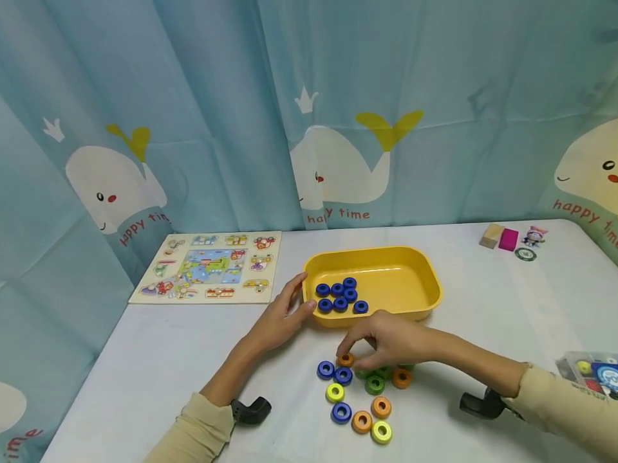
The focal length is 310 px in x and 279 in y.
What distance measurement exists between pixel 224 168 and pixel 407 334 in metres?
0.497

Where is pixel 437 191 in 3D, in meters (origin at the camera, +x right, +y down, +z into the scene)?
(0.288, -0.100, 0.684)

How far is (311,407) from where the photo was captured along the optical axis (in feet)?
1.512

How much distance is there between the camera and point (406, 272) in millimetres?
595

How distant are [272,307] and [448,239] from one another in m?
0.447

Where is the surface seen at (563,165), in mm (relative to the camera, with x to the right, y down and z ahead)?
(541, -157, 644)

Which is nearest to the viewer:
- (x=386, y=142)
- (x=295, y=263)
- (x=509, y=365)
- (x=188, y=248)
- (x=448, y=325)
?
(x=509, y=365)

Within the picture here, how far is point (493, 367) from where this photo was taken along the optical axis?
0.365 m

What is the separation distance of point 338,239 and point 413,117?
13.08 inches

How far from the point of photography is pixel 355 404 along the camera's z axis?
46.2cm

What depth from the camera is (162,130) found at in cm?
59.3

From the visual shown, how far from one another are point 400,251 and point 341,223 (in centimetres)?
20.4

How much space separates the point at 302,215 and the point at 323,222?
59mm

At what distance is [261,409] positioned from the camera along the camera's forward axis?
45.1 cm

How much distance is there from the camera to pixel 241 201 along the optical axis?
0.717 metres

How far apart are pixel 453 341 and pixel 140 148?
673mm

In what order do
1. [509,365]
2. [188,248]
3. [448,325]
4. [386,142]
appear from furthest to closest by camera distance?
1. [188,248]
2. [386,142]
3. [448,325]
4. [509,365]

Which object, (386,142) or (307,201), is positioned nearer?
(386,142)

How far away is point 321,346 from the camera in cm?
53.6

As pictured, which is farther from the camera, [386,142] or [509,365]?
[386,142]

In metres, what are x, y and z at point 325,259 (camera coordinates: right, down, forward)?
(0.033, 0.063, 0.619)

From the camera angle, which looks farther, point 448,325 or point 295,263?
point 295,263

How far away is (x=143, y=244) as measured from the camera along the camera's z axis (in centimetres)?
81.2
